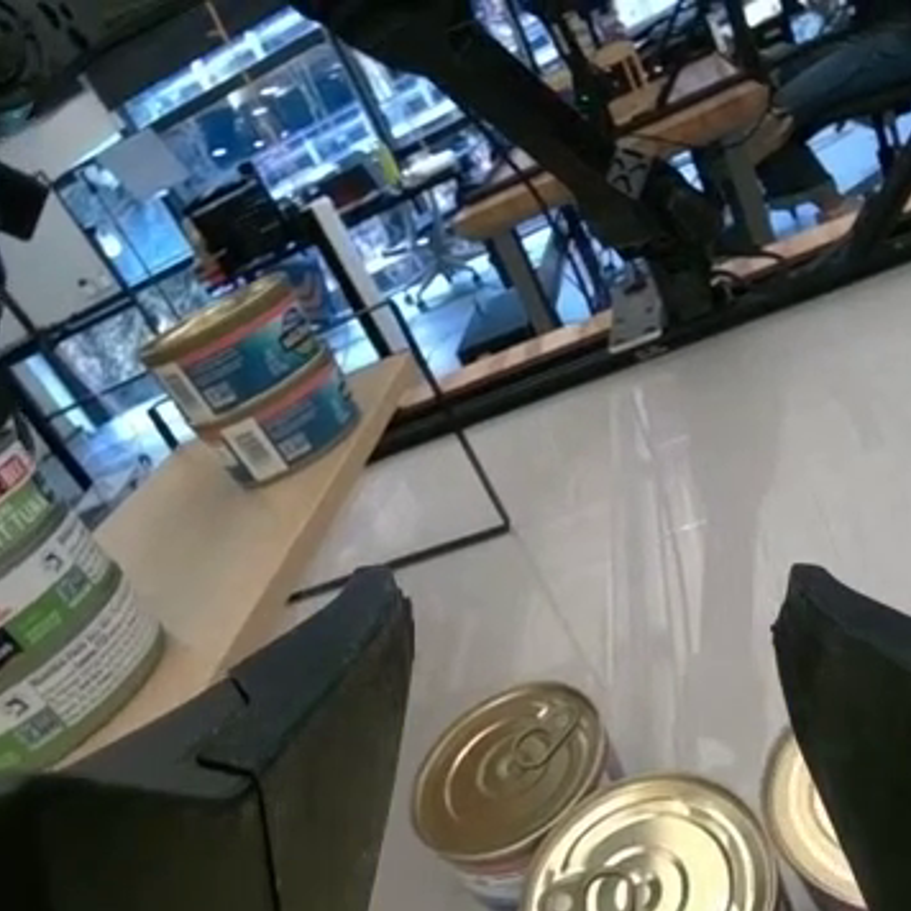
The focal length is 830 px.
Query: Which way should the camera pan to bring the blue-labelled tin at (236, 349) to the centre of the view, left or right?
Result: left
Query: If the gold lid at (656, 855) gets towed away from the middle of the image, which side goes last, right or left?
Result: left
